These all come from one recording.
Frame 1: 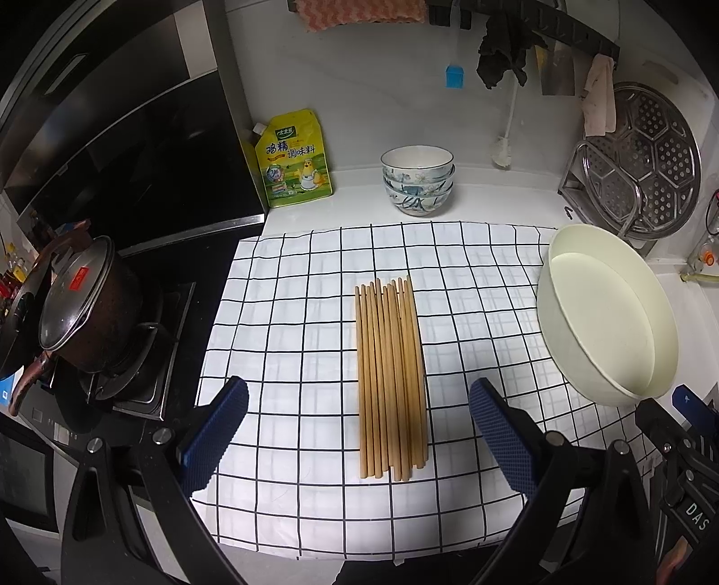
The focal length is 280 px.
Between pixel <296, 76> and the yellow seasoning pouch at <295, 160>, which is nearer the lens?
pixel <296, 76>
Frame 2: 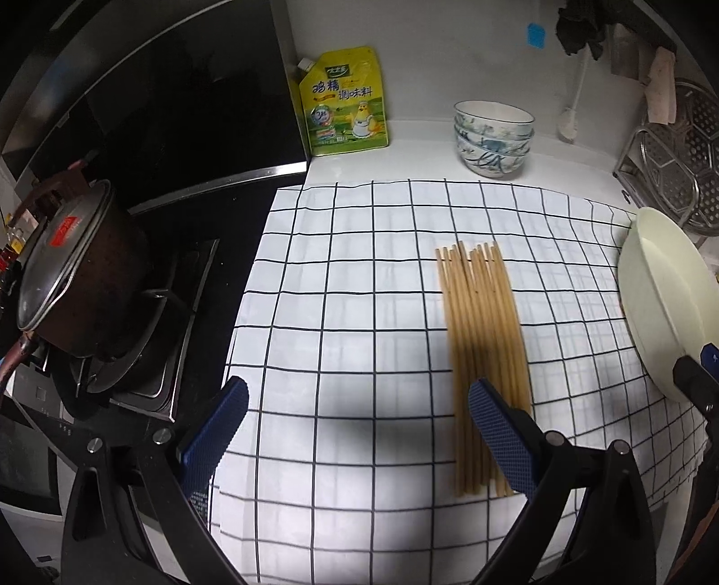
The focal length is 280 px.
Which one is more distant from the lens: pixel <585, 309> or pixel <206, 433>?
pixel <585, 309>
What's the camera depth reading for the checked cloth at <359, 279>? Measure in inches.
11 inches
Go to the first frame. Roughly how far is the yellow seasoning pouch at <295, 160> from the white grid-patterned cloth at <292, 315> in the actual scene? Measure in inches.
12 inches
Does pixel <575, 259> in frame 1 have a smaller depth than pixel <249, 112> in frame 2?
nope
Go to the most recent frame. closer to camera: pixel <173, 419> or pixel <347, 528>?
pixel <347, 528>
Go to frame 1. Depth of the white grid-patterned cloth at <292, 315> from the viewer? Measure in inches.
14 inches
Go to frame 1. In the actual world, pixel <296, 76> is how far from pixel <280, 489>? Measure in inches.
23 inches
